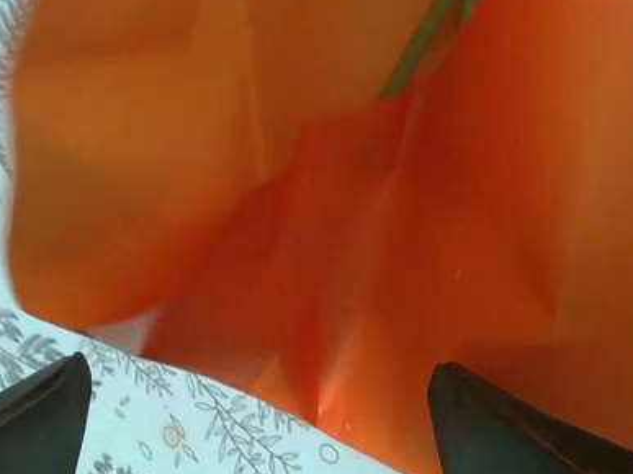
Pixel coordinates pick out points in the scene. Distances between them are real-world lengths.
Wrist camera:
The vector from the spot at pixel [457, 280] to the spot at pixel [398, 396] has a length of 4 centimetres.
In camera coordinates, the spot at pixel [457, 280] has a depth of 17 centimetres.
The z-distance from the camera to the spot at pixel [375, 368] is 18 centimetres.
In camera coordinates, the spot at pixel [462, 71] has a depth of 17 centimetres.
